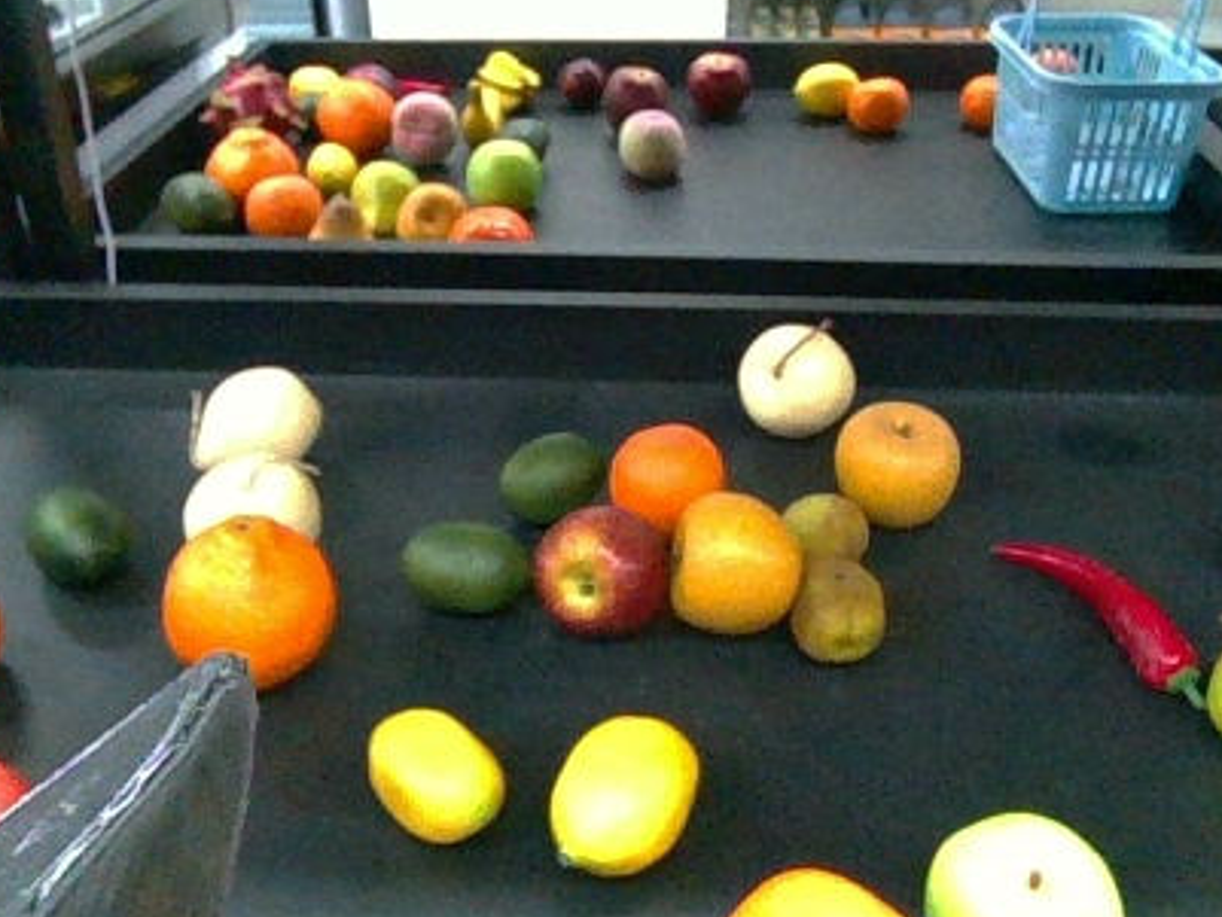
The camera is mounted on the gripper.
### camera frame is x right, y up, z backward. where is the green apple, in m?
0.162, -0.202, -0.505

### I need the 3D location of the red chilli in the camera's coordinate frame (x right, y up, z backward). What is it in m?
0.286, -0.110, -0.745

